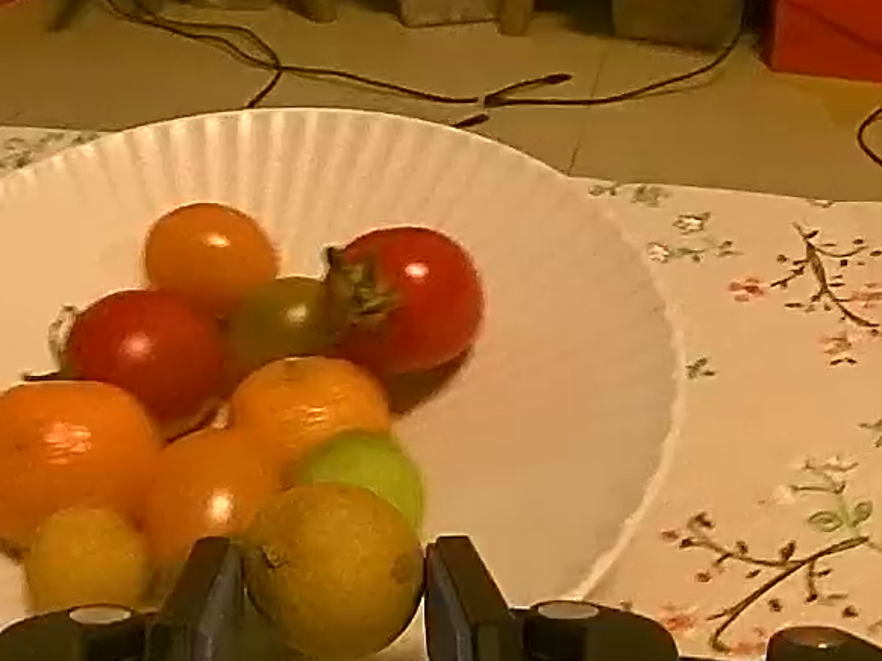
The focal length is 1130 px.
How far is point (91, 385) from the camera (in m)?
0.237
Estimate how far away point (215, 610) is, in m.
0.117
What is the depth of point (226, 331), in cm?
27.9
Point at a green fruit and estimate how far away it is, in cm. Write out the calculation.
Position in the image: (369, 452)
Endpoints: (316, 448), (423, 492)
Size in pixels = sqrt((423 - 316)^2 + (492 - 448)^2) = 116 px
Real size ≈ 2.3 cm
Depth = focal length * real size / size in pixels = 1130 * 2.3 / 116 = 22.4 cm
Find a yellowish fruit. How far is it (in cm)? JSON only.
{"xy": [82, 555], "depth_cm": 20.7}
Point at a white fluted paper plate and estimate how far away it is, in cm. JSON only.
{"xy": [546, 438], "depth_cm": 23.7}
